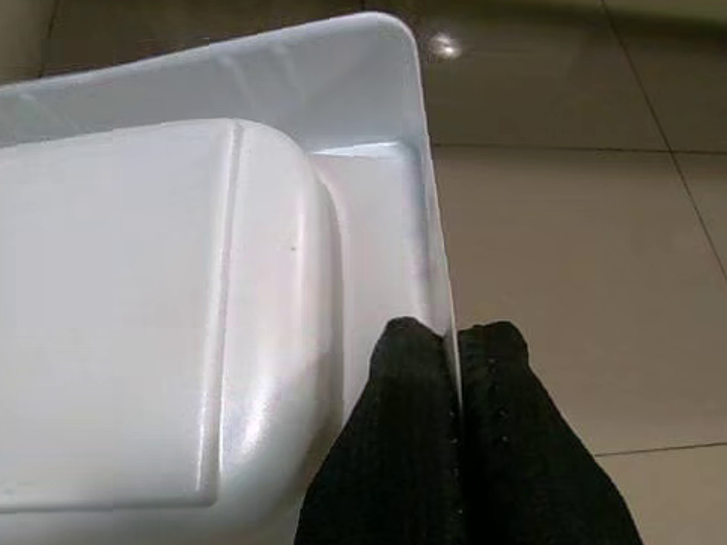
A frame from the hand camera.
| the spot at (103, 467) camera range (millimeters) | 88 |
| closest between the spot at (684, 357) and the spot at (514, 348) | spot at (514, 348) |
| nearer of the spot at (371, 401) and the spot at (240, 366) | spot at (371, 401) |
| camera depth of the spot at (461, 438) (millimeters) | 70 |
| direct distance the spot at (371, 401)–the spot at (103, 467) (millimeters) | 44 |
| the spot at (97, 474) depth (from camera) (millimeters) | 88 |
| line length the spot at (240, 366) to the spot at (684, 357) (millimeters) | 939 |
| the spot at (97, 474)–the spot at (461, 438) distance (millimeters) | 54 |
